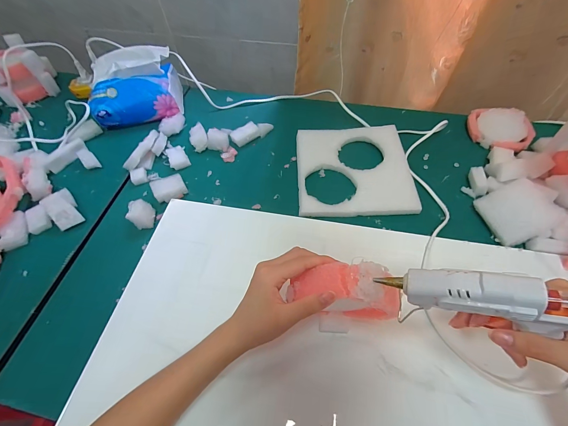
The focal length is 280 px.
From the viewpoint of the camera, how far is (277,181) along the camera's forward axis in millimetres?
476

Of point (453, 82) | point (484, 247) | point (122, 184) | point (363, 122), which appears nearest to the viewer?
point (484, 247)

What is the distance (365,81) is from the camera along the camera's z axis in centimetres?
65.1

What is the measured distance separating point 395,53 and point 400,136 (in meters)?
0.204

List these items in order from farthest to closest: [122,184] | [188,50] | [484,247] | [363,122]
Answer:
[188,50], [363,122], [122,184], [484,247]

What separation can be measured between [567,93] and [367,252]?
1.825 ft

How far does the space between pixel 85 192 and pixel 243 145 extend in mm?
271

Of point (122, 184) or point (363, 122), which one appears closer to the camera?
point (122, 184)

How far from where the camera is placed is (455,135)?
51.5 centimetres

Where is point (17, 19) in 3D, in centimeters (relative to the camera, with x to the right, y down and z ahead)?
(-68.7, -50.0, 73.4)

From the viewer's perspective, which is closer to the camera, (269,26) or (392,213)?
(392,213)

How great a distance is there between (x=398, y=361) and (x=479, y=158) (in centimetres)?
37.2

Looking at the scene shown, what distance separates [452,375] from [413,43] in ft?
1.779

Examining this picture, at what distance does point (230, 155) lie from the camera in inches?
19.92

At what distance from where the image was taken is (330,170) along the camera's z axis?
1.586 ft

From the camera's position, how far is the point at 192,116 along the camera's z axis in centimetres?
57.0

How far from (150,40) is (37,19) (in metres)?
0.327

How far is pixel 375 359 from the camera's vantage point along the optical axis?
12.28 inches

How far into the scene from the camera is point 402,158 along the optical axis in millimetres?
467

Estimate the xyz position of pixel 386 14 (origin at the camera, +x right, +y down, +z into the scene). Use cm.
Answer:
(19.3, -37.2, 53.3)

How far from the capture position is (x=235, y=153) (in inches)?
20.10

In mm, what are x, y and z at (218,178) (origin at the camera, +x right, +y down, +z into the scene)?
(-111, -58, 482)

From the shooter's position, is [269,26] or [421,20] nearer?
[421,20]
